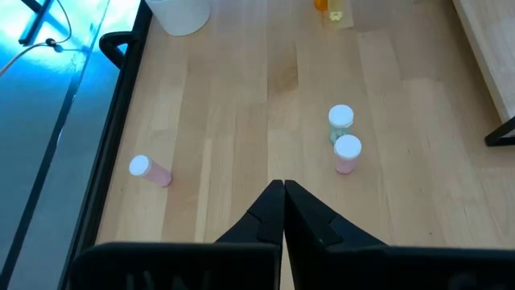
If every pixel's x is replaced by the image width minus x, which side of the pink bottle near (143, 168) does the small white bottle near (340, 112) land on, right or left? left
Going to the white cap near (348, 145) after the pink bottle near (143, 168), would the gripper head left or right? right
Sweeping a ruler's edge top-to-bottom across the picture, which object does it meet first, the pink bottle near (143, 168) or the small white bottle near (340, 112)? the small white bottle
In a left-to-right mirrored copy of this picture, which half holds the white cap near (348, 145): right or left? left
